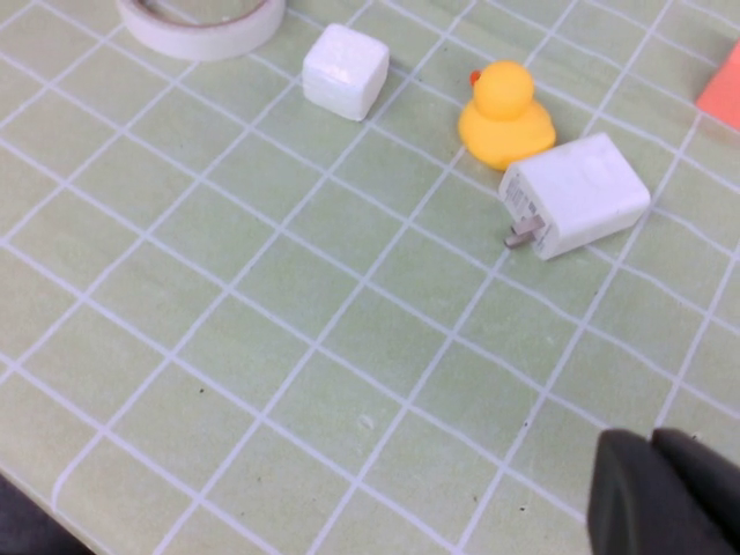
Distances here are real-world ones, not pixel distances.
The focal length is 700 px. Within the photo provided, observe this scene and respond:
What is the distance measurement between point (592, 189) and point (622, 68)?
0.407 ft

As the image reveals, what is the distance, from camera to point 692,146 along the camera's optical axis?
401 mm

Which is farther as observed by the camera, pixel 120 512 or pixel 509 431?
pixel 509 431

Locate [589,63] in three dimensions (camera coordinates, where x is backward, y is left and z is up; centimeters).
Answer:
(-42.4, -13.7, 13.4)

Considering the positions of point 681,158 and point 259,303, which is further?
point 681,158

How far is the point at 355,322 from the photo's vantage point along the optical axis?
0.332 meters

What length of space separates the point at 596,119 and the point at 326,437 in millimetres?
241

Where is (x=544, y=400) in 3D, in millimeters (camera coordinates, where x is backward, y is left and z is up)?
(-322, -84, -53)

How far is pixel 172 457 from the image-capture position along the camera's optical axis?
0.296 m

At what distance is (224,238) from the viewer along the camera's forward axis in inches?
13.60

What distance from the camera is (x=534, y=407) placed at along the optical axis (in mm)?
320

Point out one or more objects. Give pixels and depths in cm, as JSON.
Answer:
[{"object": "charger", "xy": [576, 194], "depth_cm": 34.1}, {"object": "duck", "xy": [505, 115], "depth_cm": 35.8}]

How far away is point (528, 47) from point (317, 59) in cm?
14.1

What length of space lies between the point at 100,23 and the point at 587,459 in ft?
1.135

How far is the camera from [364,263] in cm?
34.7

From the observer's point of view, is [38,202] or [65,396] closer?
[65,396]

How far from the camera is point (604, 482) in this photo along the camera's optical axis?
0.352 feet

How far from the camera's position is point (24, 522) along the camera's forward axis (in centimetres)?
32.4
